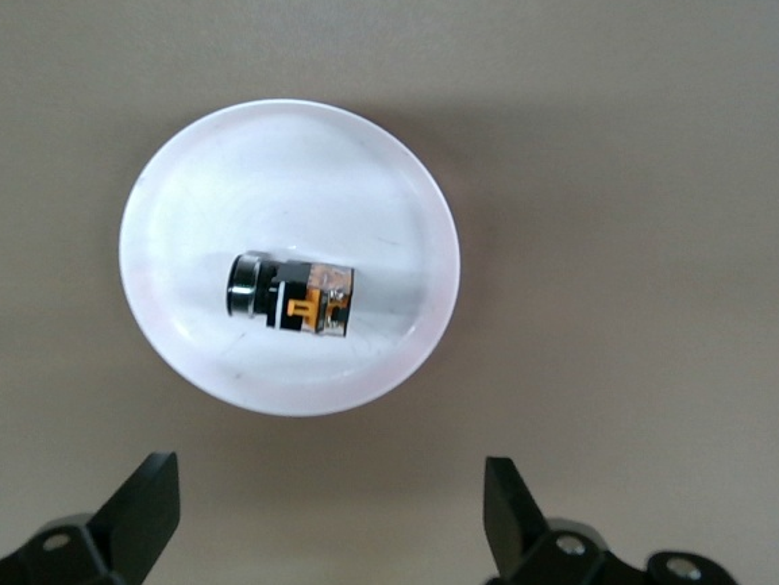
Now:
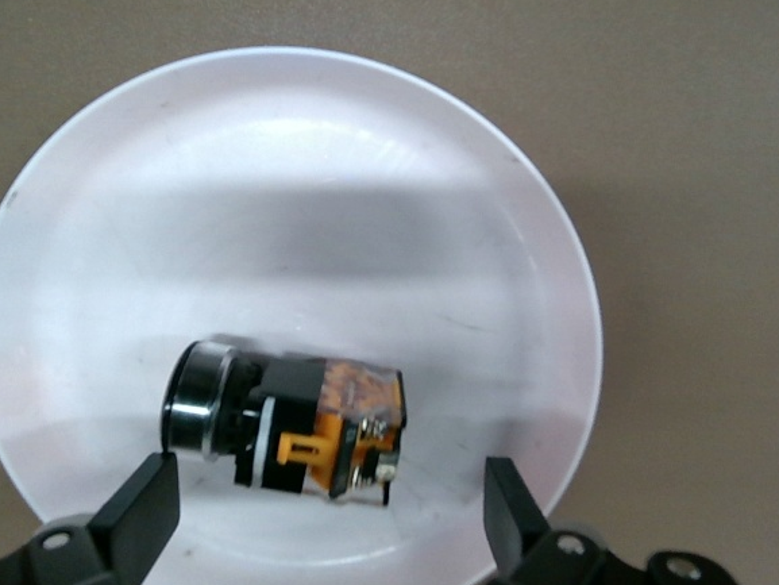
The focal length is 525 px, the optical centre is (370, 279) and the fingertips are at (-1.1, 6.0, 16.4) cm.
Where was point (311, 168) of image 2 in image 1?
[299, 157]
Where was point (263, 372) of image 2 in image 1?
[277, 270]
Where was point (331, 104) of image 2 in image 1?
[309, 123]
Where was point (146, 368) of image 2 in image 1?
[209, 270]
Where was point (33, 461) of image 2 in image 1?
[152, 321]
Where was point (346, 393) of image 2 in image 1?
[322, 279]
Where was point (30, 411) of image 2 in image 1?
[148, 296]
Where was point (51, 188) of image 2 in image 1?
[157, 175]
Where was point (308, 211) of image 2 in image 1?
[299, 181]
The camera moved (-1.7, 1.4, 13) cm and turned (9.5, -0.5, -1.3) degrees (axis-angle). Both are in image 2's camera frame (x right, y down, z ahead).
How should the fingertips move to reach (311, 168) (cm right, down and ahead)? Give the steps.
Same point in image 1: (299, 157)
Lens distortion: small
Corrected for the turn = (299, 157) rotated by (-9.5, 0.5, 1.3) degrees = (307, 245)
Parallax in y = 245 - 168 = 77 px
Pixels from centre = 245 - 279 = -34 px
Depth = (focal length * move down - pixels from centre * move ahead) / parallax = (525 * 1.4 - (-34) * 13) / 77 = (735 - (-442)) / 77 = 1177 / 77 = 15.3 cm
Right of the camera = (x - centre x) * depth / focal length = (311 - 370) * 15.3 / 525 = -1.7 cm
Down from the camera = (y - centre y) * depth / focal length = (168 - 279) * 15.3 / 525 = -3.2 cm
From the fingertips = (right, down, depth) - fingertips = (-1.7, -3.2, 15.3) - (-1.1, 6.0, 16.4) = (-0.6, -9.2, -1.1) cm
Is that point where the fingertips would close? no
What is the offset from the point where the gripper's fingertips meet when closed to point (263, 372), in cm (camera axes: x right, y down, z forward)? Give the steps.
Same point in image 1: (277, 270)
Lens distortion: small
Corrected for the turn = (277, 270) rotated by (-9.5, 0.5, 1.3) degrees = (280, 355)
Parallax in x = 280 - 263 = 17 px
Pixels from centre = 280 - 370 = -90 px
Depth = (focal length * move right - pixels from centre * move ahead) / parallax = (525 * (-1.7) - (-90) * 13) / 17 = (-892.5 - (-1170)) / 17 = 277.5 / 17 = 16.3 cm
Right of the camera = (x - centre x) * depth / focal length = (263 - 370) * 16.3 / 525 = -3.3 cm
Down from the camera = (y - centre y) * depth / focal length = (372 - 279) * 16.3 / 525 = 2.9 cm
From the fingertips = (right, down, depth) - fingertips = (-3.3, 2.9, 16.3) - (-1.1, 6.0, 16.4) = (-2.2, -3.1, -0.1) cm
Is that point where the fingertips would close? no
